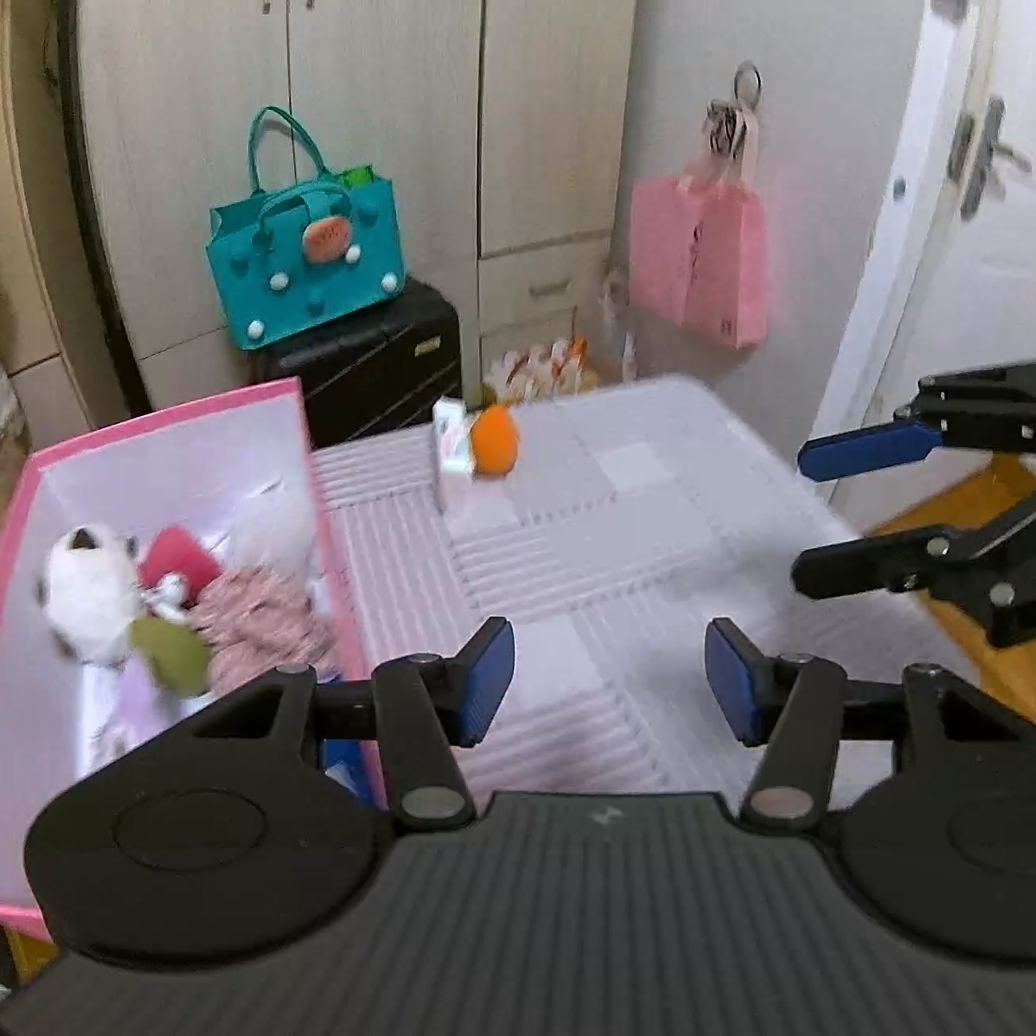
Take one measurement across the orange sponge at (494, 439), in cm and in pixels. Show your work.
True size ≈ 5.0 cm
Opposite edges: (486, 408), (503, 475)
Size in the image = √((503 − 486)² + (475 − 408)²) = 69 px
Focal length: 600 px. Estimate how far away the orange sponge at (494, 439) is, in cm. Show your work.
Depth = focal length × true size / size in the image = 600 × 5.0 / 69 = 43.5 cm
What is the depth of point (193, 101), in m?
0.598
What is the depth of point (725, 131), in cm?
88.1
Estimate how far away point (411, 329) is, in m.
0.896
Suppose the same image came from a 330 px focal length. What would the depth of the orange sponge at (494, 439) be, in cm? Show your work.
Depth = focal length × true size / size in the image = 330 × 5.0 / 69 = 23.9 cm
